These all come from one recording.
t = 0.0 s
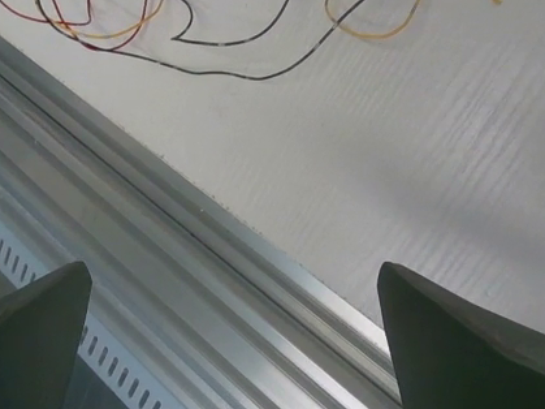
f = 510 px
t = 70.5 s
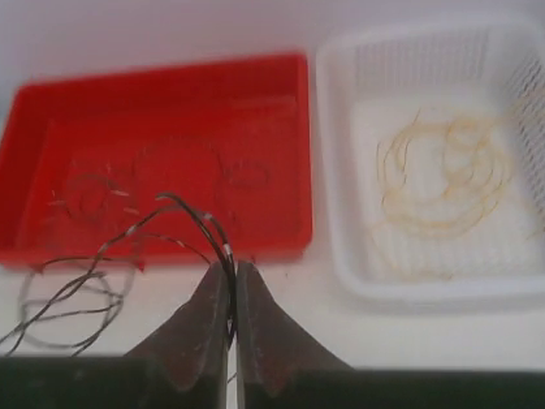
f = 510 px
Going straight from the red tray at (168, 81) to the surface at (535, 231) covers 20 inches.
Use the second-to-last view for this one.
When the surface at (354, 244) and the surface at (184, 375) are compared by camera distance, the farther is the surface at (184, 375).
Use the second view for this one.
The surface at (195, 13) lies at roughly 25 inches from the camera.
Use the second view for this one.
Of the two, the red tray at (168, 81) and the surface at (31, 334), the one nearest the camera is the surface at (31, 334).
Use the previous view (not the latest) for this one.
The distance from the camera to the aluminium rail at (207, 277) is 12 inches.
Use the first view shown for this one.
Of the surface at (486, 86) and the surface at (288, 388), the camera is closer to the surface at (486, 86).
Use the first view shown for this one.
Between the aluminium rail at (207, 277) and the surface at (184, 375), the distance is 3 inches.
